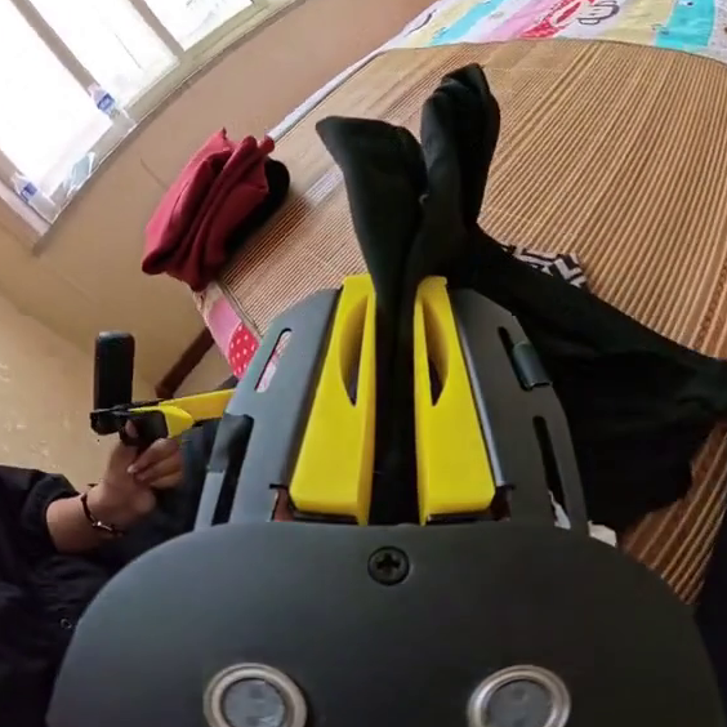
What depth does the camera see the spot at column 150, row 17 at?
approx. 1074mm

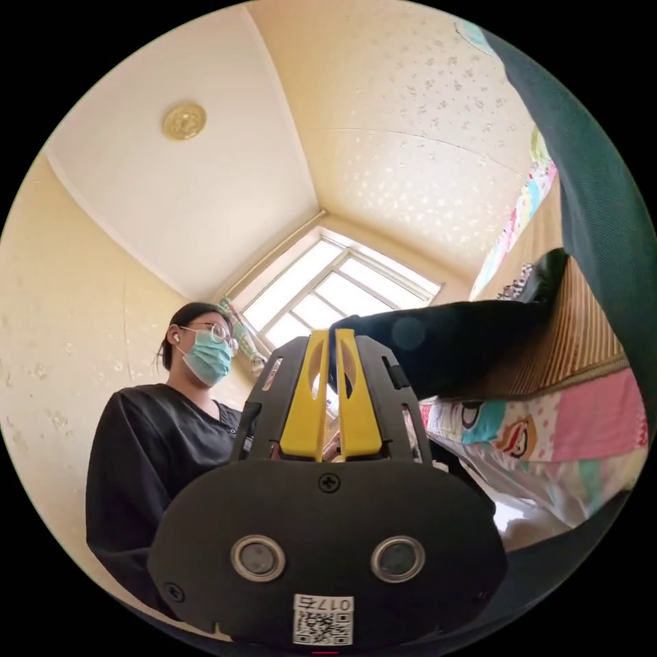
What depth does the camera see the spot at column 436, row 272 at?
approx. 2466mm

